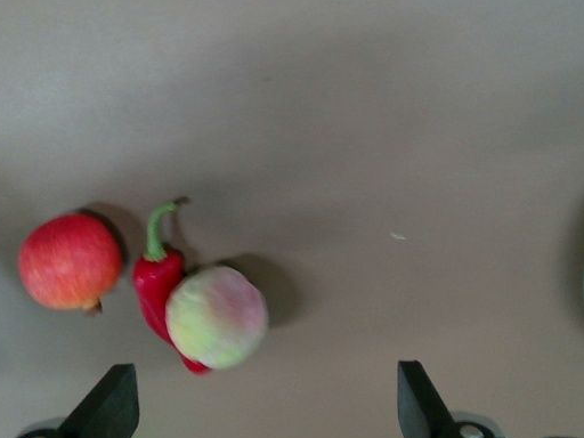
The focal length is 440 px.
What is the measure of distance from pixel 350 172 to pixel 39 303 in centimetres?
35.9

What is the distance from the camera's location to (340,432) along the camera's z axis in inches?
17.66

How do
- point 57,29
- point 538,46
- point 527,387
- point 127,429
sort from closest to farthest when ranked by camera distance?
point 127,429, point 538,46, point 57,29, point 527,387

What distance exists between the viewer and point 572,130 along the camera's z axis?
0.27 metres

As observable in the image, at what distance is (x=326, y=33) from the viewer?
28.1cm

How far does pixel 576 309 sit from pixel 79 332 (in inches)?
18.22

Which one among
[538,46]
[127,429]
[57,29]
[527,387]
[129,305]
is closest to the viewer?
[127,429]

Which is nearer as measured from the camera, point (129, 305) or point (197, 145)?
point (197, 145)

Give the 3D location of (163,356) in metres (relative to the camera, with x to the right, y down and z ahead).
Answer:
(-0.131, 0.141, 0.456)

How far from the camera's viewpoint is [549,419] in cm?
38.1

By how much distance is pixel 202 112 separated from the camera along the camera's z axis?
0.33 m

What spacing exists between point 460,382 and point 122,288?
0.32 metres

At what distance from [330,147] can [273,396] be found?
26.8 cm

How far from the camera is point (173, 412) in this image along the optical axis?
0.49 m

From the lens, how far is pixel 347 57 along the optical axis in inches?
11.23

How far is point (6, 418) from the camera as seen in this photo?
22.43 inches

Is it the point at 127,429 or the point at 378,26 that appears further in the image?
the point at 378,26

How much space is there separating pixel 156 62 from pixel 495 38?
0.23 meters

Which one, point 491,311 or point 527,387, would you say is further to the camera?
point 527,387

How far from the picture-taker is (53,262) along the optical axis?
34.8cm

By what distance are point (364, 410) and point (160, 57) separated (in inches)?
14.17

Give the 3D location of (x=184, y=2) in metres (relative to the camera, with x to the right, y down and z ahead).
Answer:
(-0.072, -0.145, 0.292)

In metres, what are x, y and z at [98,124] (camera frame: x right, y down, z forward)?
(-0.153, -0.075, 0.349)
